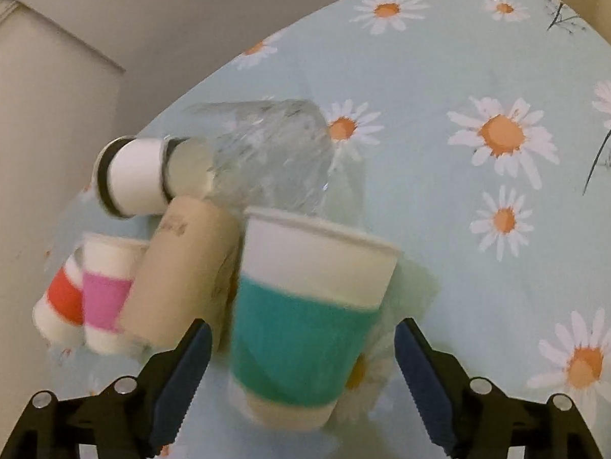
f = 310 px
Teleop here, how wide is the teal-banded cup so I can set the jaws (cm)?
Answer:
6 cm.
